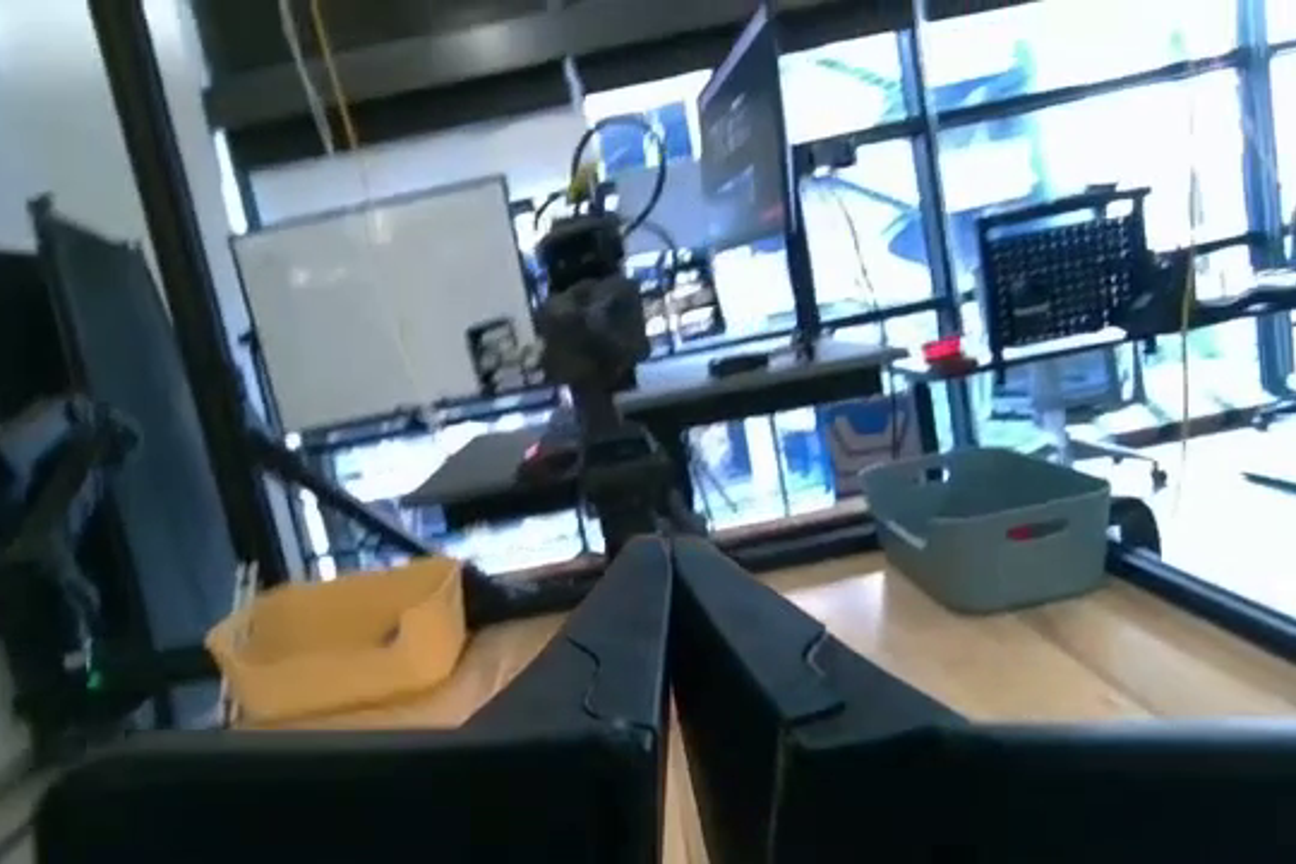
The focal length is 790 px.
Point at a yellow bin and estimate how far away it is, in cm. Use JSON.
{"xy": [332, 663], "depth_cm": 62.7}
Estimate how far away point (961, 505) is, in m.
0.751
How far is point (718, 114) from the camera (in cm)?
141.0
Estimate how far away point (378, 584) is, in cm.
74.2
